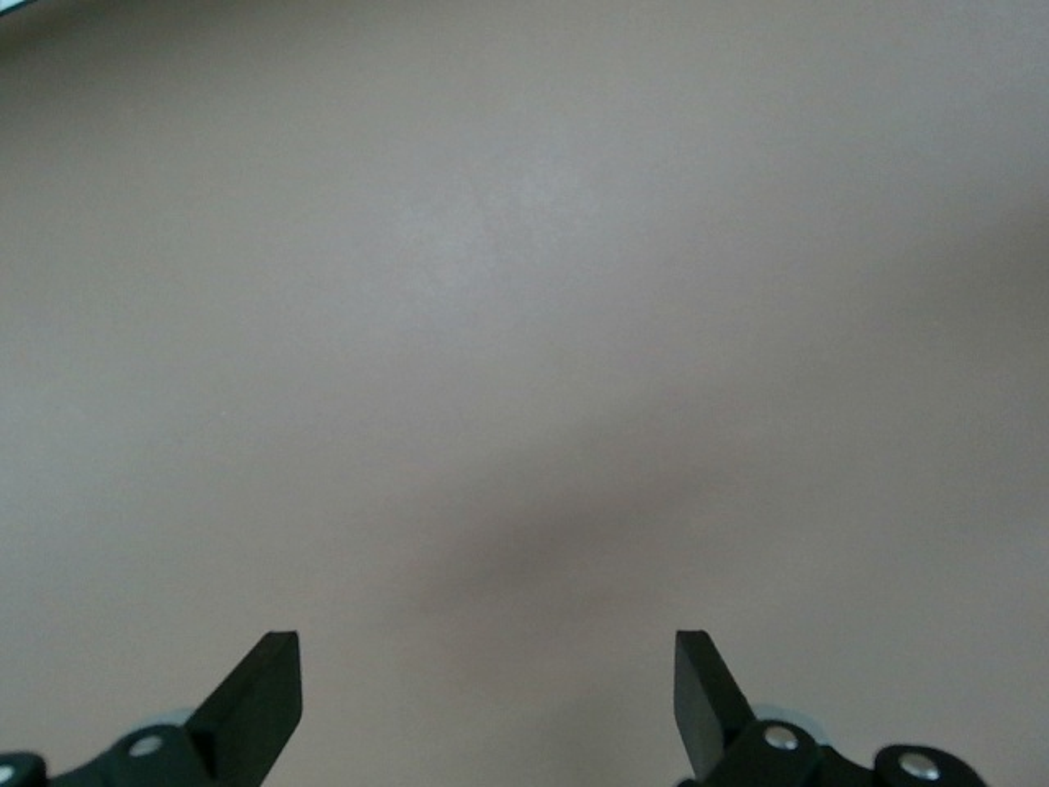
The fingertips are 38.0cm off the work surface.
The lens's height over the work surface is 53.5cm.
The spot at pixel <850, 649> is 0.0cm above the work surface.
